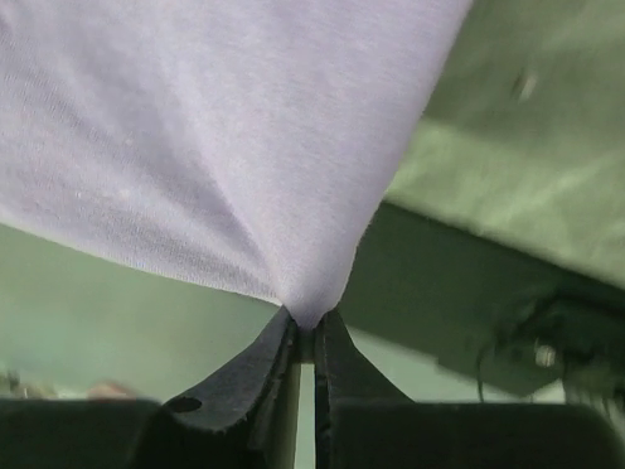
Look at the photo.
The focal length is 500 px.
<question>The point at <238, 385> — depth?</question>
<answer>8.3 cm</answer>
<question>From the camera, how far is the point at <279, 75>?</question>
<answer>15.5 cm</answer>
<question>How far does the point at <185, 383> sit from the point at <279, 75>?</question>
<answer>39.0 cm</answer>
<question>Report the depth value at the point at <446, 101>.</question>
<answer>18.7 cm</answer>
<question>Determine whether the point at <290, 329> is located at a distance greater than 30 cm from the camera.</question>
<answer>no</answer>
